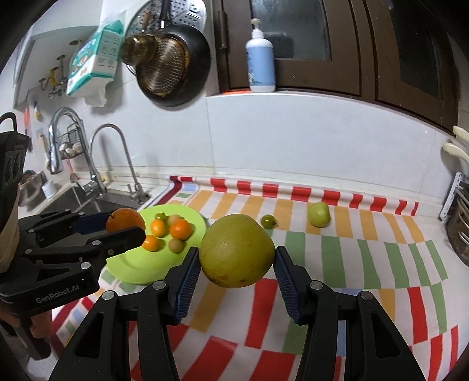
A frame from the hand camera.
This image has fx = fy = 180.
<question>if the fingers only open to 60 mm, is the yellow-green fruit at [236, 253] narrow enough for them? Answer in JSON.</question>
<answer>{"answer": true}</answer>
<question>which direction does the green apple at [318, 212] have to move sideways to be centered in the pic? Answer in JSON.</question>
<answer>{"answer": "left"}</answer>
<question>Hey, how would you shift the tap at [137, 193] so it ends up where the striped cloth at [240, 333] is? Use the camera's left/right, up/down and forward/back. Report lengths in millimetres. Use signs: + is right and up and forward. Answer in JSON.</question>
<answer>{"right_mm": 296, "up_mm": -191, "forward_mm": -290}</answer>
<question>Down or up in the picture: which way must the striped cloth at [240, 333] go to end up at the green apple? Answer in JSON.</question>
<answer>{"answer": "up"}</answer>
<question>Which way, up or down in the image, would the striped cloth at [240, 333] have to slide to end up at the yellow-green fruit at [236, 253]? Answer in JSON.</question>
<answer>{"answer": "up"}</answer>
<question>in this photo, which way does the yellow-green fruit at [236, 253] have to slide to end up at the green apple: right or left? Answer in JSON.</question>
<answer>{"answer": "right"}</answer>
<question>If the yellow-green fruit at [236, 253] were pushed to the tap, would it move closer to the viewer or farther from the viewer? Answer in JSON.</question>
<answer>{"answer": "farther"}</answer>
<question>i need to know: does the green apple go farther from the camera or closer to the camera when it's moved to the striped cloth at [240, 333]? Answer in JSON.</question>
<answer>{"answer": "closer"}</answer>
